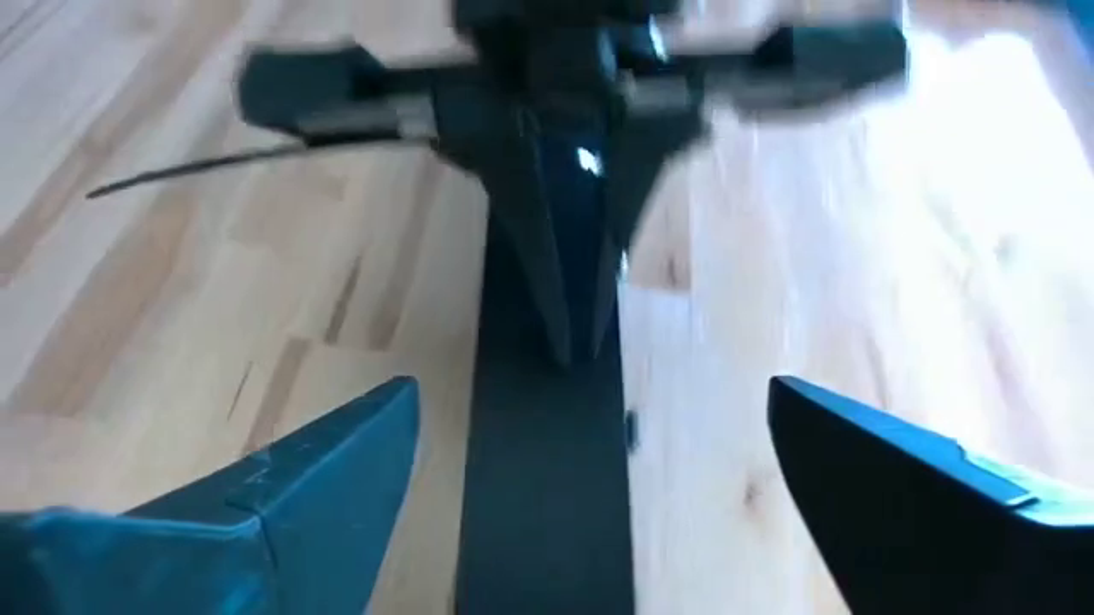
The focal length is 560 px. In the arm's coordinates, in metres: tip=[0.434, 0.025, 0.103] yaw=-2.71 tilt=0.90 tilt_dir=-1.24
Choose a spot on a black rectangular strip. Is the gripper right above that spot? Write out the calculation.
Black rectangular strip: pixel (544, 530)
Spot straight below the gripper: (543, 506)
Offset right in the picture ≈ 0.001 m
Offset up in the picture ≈ -0.008 m
Picture right, in the arm's axes = (cos(yaw), sin(yaw)) = (cos(-2.71), sin(-2.71)) = (-0.908, -0.418)
Picture up, in the arm's axes = (-sin(yaw), cos(yaw)) = (0.418, -0.908)
Move = offset right × picture right + offset up × picture up = 0.001 × (-0.908, -0.418) + (-0.008) × (0.418, -0.908) = (-0.004, 0.007) m
Target = tip + move = (0.434, 0.025) + (-0.004, 0.007) = (0.430, 0.032) m
Distance to move = √((-0.004)² + 0.007²) = 0.008 m
Lined up (within 0.02 m)? 0.008 < 0.02, so yes
